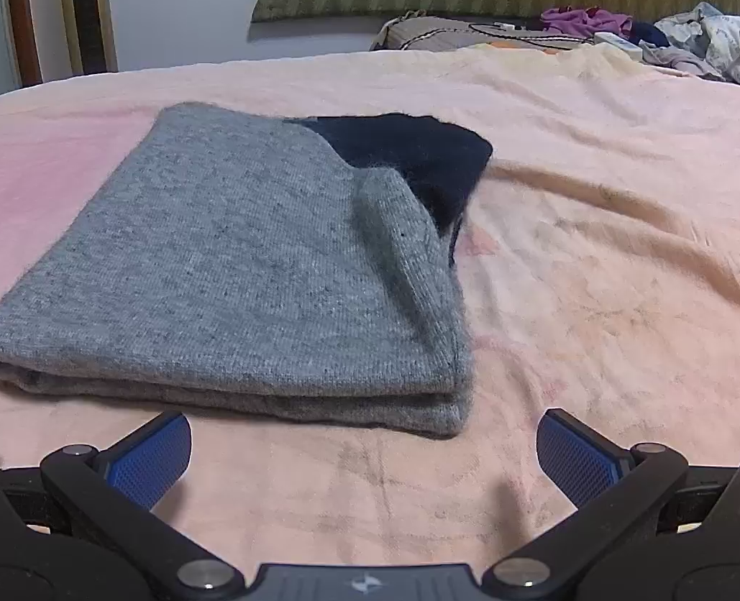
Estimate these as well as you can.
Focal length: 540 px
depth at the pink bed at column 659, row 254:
26.1 cm
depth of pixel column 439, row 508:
16.2 cm
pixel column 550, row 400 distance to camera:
19.3 cm
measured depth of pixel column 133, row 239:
23.9 cm
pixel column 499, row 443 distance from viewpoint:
18.1 cm
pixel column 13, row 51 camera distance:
128.5 cm
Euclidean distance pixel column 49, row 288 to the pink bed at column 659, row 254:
30.4 cm
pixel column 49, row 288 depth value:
20.9 cm
